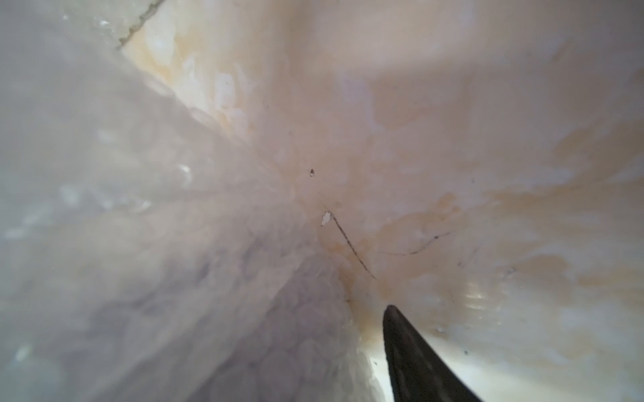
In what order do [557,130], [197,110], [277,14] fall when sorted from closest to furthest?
[557,130] < [277,14] < [197,110]

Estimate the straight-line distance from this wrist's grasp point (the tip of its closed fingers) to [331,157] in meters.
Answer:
0.067

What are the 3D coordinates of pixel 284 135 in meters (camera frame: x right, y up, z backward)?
(-0.014, 0.026, -0.108)

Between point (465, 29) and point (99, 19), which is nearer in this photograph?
point (465, 29)

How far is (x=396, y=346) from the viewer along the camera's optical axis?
0.270ft

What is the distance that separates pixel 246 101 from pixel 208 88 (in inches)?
0.98

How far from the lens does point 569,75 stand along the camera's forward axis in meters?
0.068

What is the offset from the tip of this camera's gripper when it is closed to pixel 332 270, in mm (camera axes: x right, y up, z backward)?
(8, 15, -16)

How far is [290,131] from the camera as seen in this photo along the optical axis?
0.349 ft

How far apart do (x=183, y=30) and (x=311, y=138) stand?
90mm

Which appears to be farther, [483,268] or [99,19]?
[99,19]

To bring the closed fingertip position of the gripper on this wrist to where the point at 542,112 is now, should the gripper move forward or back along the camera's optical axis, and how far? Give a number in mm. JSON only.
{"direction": "back", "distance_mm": 23}

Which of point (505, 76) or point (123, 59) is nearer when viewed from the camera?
point (505, 76)

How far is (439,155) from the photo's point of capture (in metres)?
0.085

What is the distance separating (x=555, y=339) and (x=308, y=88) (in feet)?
0.428

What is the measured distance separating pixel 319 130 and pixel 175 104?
0.091 meters

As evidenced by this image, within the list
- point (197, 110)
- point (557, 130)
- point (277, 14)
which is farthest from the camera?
point (197, 110)

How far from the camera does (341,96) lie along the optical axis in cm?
9.5

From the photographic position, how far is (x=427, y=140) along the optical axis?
3.38 inches

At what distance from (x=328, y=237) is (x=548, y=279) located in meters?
0.082

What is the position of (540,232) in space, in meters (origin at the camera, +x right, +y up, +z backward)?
(0.078, -0.013, -0.078)

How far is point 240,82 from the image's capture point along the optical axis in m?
0.112

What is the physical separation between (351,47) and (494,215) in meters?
0.081

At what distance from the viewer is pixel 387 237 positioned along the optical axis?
0.098 metres

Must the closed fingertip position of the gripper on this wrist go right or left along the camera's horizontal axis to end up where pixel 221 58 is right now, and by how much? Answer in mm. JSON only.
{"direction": "left", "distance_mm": 47}

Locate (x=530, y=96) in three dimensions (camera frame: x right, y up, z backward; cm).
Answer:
(7.0, 2.9, -7.3)

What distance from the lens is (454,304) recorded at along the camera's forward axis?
92mm
